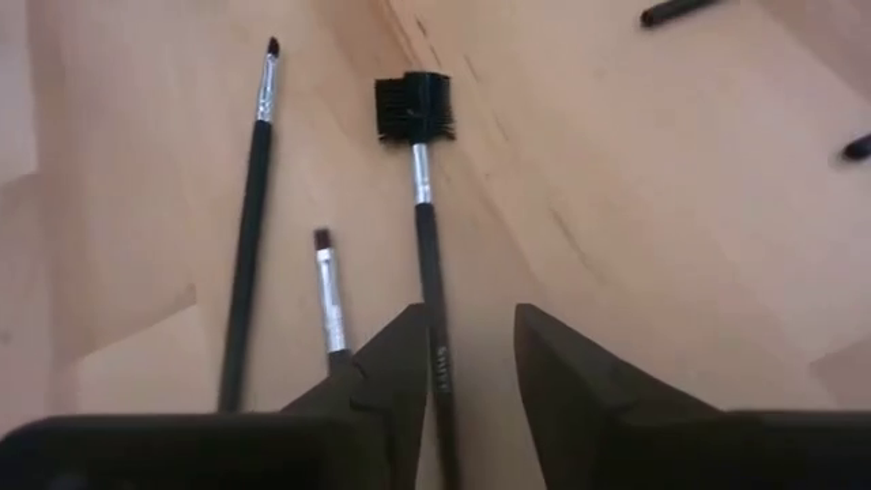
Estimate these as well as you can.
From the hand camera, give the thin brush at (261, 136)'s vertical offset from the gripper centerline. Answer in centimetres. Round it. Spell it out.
Up by four centimetres

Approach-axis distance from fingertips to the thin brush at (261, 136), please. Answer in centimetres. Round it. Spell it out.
Six centimetres

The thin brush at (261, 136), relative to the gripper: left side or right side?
Left

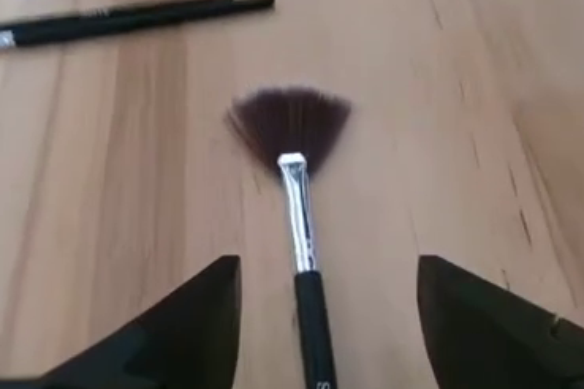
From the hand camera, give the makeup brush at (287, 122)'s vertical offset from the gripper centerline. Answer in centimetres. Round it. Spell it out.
Up by two centimetres

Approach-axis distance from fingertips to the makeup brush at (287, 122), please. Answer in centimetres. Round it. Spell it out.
Seven centimetres

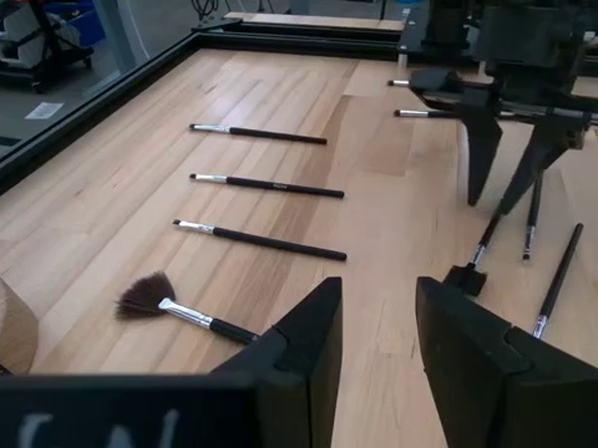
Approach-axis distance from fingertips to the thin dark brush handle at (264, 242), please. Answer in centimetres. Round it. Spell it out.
Eighteen centimetres

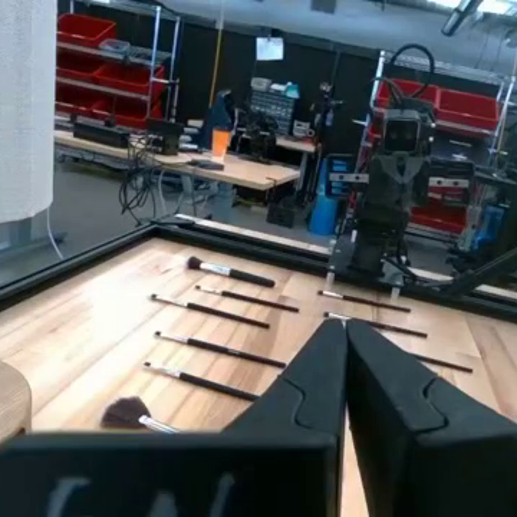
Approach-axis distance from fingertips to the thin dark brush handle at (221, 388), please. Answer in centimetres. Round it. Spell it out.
Twenty-five centimetres

